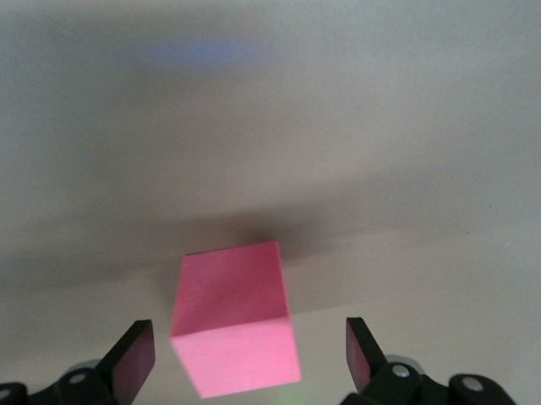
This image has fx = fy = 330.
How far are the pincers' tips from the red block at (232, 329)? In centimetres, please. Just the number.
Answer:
1.0
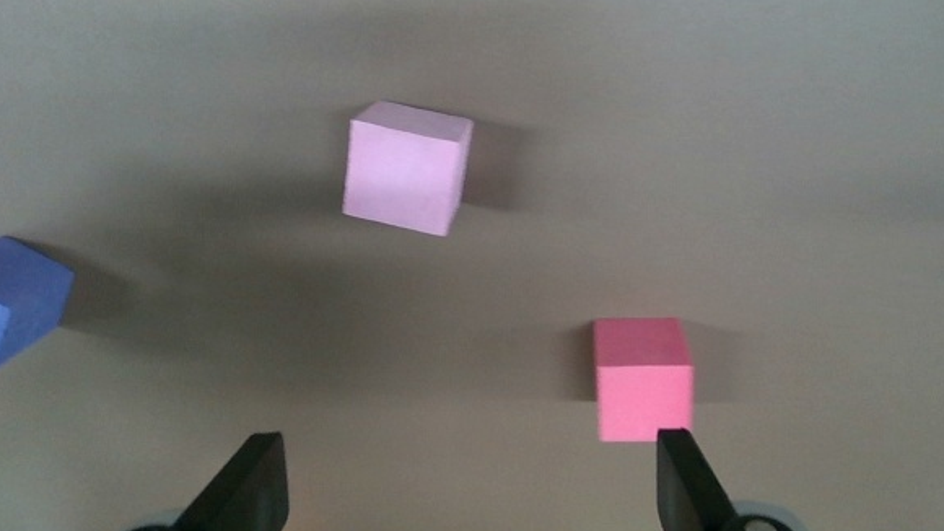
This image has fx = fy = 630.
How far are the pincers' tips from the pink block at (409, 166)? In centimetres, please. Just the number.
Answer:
22.1
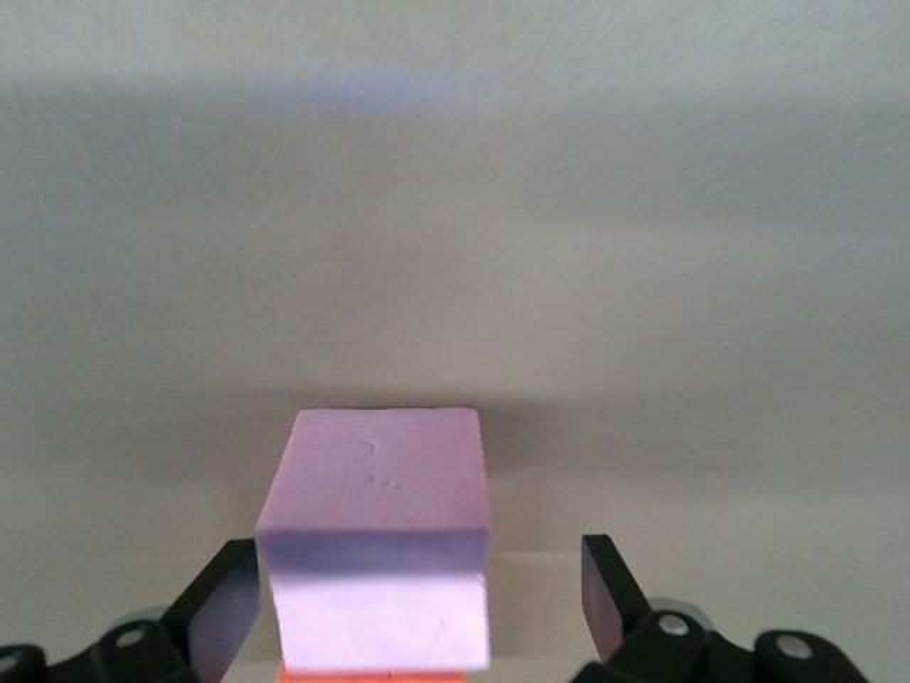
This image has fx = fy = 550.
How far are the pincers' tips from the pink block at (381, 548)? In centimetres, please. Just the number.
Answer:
2.8
